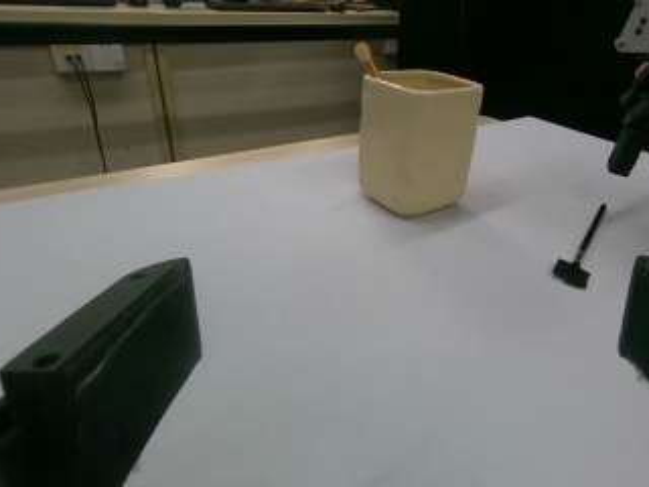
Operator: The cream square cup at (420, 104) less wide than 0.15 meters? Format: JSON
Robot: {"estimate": true}
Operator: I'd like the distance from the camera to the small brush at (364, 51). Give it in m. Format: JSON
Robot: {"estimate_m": 0.364}
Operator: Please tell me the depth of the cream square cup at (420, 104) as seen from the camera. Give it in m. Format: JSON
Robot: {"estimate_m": 0.334}
